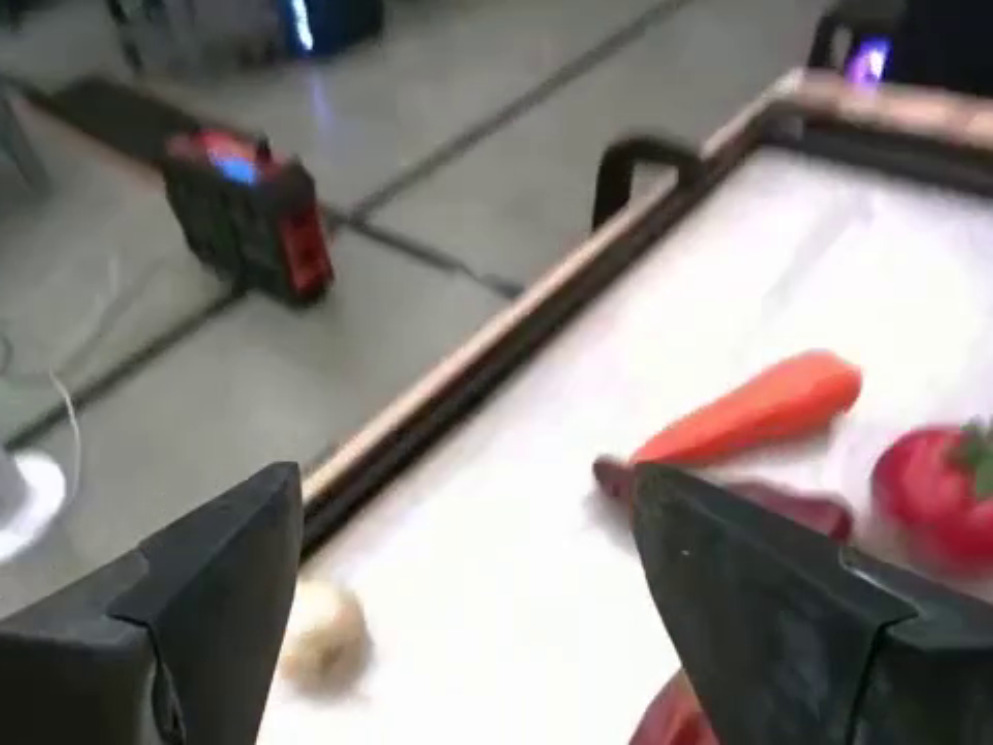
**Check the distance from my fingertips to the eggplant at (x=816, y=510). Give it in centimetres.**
28.5

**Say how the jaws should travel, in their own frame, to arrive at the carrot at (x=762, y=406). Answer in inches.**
right by 7.6, then down by 3.5, then forward by 10.1

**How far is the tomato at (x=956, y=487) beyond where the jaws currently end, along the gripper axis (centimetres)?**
17.0

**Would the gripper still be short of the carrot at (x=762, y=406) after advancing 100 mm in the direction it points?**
yes

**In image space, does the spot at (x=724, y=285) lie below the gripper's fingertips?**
no

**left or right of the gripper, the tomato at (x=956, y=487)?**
right

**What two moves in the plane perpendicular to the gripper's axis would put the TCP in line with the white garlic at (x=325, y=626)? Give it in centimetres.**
left by 4.6, then down by 15.3

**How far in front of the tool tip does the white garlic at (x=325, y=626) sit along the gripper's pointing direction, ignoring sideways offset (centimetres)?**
14.9

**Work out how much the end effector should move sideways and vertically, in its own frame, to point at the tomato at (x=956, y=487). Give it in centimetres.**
right by 23.9, then down by 9.3

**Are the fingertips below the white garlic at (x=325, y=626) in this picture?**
no

